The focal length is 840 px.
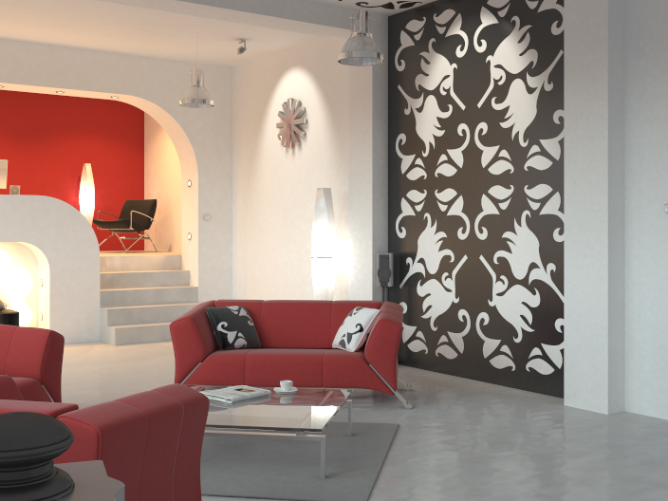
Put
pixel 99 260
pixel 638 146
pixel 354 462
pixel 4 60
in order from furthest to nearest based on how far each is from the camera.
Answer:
pixel 99 260 > pixel 4 60 > pixel 638 146 > pixel 354 462

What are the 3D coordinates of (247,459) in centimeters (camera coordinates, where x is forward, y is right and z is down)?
(493, -50, 121)

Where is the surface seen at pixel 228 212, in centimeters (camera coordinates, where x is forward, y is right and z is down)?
(1117, -140, -51)

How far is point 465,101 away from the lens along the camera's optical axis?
24.8 ft

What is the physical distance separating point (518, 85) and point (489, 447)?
10.6 feet

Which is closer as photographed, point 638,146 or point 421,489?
point 421,489

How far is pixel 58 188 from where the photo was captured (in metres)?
12.9

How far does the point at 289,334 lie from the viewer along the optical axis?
7003mm

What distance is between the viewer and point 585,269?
6.27 metres

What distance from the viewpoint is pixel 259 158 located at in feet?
34.8

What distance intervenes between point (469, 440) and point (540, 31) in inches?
135

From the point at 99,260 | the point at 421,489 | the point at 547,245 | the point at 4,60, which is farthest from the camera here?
the point at 99,260

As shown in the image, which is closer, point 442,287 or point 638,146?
point 638,146

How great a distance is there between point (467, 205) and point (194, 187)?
4576mm

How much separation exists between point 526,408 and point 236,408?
8.04 ft

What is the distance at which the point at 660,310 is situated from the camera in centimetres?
599

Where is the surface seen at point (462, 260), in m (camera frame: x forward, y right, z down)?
(7.63, 1.17, 0.09)

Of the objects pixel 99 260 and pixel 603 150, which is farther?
pixel 99 260

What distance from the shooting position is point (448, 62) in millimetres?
7744

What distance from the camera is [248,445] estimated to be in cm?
525

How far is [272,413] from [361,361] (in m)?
1.59

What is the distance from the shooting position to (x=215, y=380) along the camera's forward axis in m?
6.42

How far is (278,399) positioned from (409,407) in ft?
4.76
